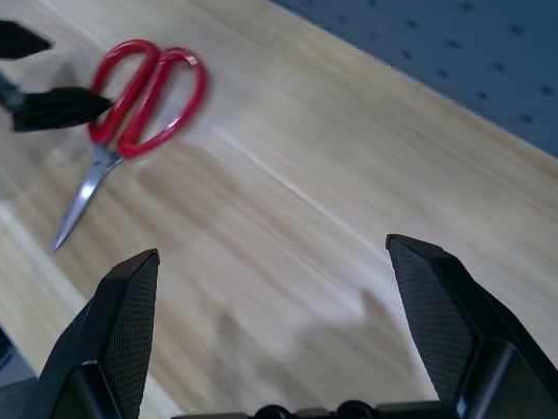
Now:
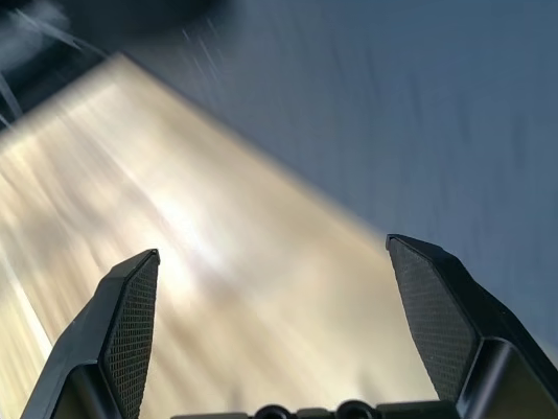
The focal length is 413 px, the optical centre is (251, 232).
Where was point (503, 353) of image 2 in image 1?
on the gripper
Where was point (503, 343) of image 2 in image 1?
on the gripper
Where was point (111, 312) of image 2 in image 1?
on the gripper
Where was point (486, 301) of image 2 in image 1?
on the gripper
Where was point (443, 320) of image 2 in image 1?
on the gripper
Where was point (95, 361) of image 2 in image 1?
on the gripper
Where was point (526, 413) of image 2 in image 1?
on the gripper
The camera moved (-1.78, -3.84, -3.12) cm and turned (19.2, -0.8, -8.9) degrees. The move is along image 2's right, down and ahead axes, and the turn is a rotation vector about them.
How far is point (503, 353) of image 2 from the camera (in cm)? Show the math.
Match in image 1: it moves with the camera, so can't triangulate
Depth by eye ≈ 7.9 cm
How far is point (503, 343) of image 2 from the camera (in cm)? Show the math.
Match in image 1: it moves with the camera, so can't triangulate
Depth by eye ≈ 7.8 cm
